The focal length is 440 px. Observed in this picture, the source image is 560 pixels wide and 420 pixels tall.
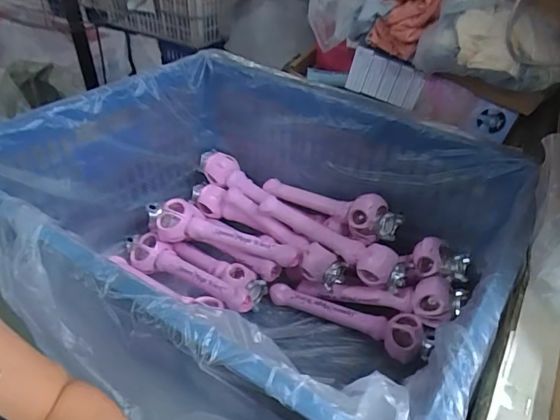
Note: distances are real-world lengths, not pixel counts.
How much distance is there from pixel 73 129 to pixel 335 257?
1.859ft

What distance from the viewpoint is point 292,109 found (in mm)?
965

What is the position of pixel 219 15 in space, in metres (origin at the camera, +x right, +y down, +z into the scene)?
(-0.230, -0.743, 1.724)

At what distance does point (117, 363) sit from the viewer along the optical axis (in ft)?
1.749

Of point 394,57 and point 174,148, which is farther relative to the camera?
point 174,148

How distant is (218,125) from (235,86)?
0.122 metres

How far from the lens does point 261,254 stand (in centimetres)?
95.5

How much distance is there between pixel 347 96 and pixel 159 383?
63.0 centimetres

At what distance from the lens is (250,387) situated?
0.423 m

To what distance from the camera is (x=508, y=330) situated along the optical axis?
0.488 meters

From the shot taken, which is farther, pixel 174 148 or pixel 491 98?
pixel 174 148

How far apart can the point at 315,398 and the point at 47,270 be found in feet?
1.182

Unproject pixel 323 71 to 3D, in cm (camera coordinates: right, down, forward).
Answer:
(10.2, -32.1, 102.5)

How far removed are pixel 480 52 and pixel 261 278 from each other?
1.969 feet

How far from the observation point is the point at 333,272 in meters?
0.921

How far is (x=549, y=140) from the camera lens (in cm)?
54.9

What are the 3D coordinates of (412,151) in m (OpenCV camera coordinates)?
(0.255, -0.113, 0.836)

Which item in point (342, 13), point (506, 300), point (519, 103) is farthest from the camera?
point (342, 13)

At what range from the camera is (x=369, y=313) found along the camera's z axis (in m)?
0.920

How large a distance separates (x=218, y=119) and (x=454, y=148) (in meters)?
0.569

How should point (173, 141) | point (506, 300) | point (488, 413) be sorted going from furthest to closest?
1. point (173, 141)
2. point (506, 300)
3. point (488, 413)

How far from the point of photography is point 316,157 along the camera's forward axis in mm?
997

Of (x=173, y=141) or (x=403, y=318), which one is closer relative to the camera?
(x=403, y=318)
